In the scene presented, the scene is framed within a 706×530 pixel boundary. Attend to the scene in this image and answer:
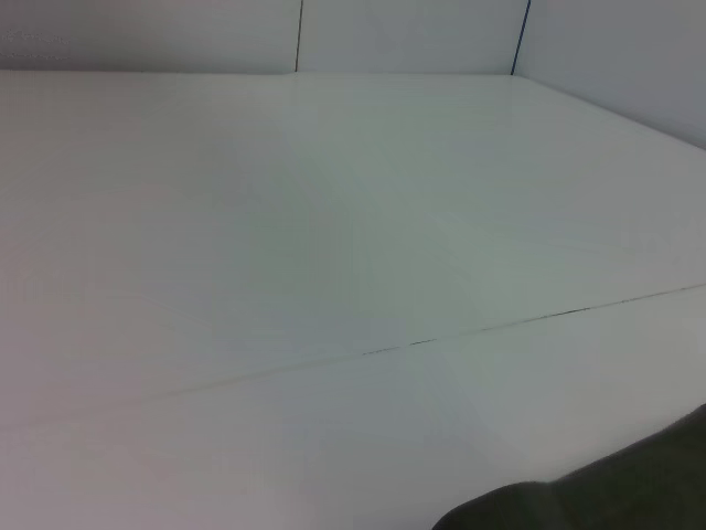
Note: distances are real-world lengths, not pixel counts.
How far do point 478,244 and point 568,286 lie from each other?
0.237ft

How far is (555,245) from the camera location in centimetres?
50.6

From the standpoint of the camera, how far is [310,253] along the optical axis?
443 millimetres

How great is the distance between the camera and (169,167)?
0.544m

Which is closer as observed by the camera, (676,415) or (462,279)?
(676,415)

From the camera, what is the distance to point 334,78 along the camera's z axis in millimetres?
901

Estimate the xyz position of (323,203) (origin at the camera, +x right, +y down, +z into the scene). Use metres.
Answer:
(-0.017, -0.051, 0.520)

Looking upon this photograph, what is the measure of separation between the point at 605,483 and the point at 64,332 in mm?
259

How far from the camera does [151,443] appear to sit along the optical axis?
276 mm

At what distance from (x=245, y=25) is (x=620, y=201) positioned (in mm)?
493

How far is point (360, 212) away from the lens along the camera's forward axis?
51.4 centimetres

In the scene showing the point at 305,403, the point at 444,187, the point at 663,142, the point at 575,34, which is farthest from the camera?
the point at 575,34

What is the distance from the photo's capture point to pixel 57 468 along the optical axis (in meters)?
0.259

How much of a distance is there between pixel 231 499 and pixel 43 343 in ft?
0.435

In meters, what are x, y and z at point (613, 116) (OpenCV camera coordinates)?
(0.360, -0.205, 0.911)

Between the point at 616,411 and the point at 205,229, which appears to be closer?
the point at 616,411

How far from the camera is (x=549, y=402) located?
0.334 m
